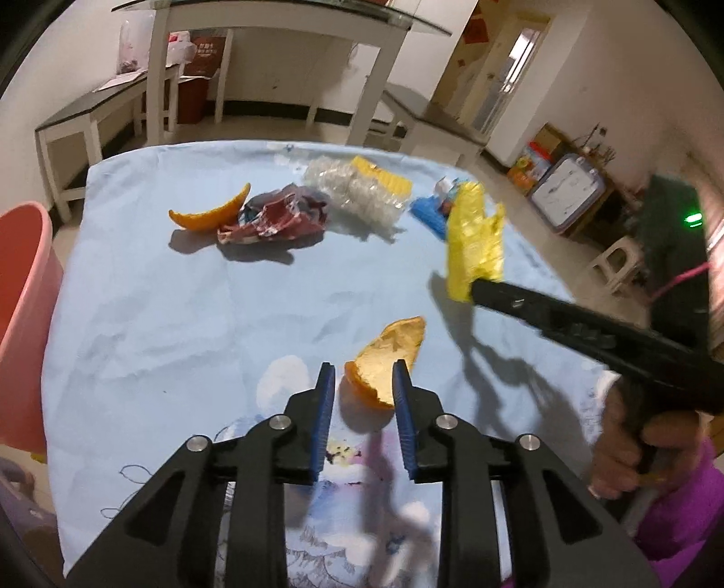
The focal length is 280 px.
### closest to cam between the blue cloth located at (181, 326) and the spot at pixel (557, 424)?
The blue cloth located at (181, 326), it seems.

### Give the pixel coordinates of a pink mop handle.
There isn't a pink mop handle in this view.

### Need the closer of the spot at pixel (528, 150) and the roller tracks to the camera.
This photo doesn't show any roller tracks.

